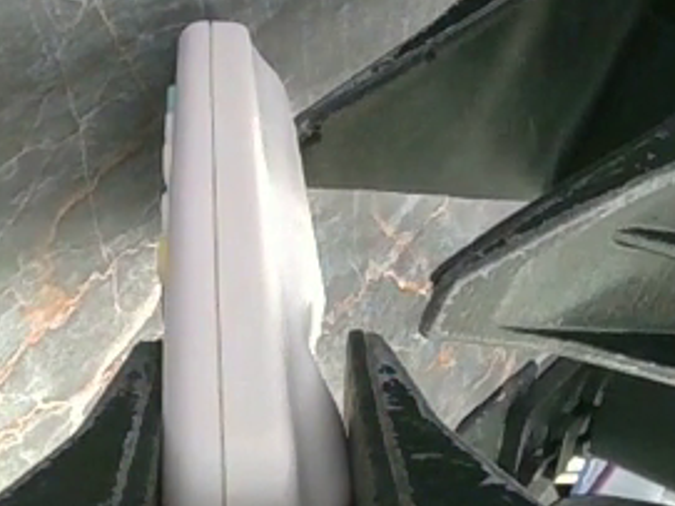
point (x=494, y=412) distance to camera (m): 0.457
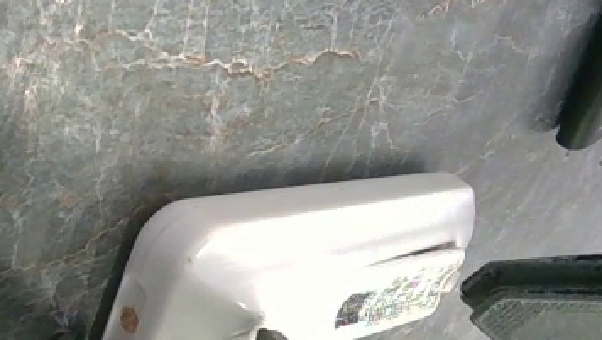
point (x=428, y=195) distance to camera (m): 0.201
